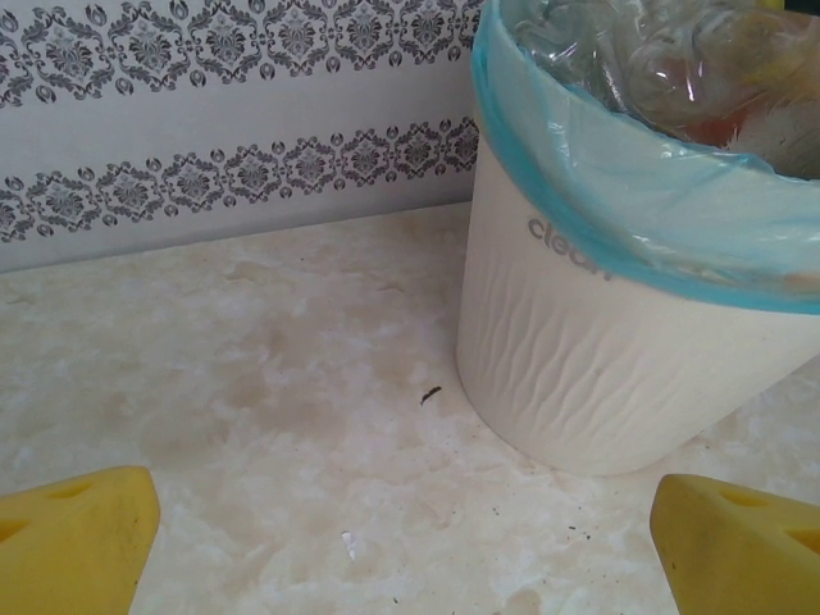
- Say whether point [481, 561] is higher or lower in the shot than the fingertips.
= lower
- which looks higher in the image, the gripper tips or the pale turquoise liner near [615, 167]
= the pale turquoise liner near [615, 167]
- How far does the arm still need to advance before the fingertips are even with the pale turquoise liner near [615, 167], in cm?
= 13.1
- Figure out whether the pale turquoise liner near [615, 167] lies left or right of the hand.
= right
